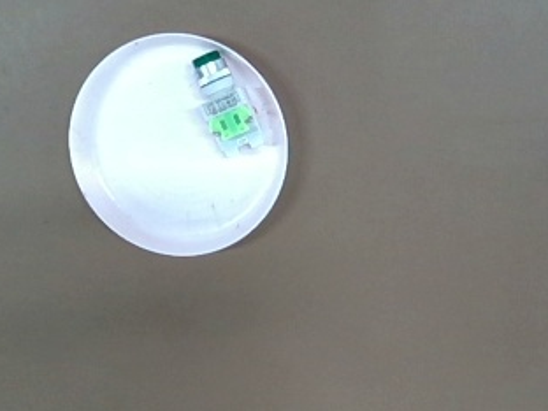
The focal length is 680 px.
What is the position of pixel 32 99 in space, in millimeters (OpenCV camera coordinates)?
(-208, -91, 587)

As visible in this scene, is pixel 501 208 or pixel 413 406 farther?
pixel 413 406

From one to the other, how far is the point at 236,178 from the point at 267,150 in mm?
37

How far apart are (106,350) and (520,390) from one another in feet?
1.23

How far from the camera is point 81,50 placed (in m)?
0.57

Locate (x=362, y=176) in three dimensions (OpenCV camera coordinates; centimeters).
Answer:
(7.3, -2.4, 56.5)

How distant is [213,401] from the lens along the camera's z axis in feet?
2.06

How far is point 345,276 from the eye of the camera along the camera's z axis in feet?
1.92

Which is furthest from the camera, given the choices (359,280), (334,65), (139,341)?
(139,341)

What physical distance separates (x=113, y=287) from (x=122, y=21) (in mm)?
232

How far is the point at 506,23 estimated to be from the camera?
1.722 feet

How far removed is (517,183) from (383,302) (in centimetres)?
14.9

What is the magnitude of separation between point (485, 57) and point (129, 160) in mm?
305

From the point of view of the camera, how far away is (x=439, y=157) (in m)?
0.55

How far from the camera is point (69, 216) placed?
1.990 feet

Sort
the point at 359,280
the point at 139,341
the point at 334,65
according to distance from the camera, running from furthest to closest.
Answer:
the point at 139,341 > the point at 359,280 > the point at 334,65

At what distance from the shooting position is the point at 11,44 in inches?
22.79

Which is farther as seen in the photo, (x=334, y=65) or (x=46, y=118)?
(x=46, y=118)

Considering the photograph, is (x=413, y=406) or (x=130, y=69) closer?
(x=130, y=69)

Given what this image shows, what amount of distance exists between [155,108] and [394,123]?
0.20 meters

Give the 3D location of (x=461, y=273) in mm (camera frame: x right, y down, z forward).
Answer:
(158, 57, 572)

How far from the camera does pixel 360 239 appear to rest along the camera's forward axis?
1.893 ft

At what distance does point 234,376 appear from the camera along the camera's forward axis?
2.034ft
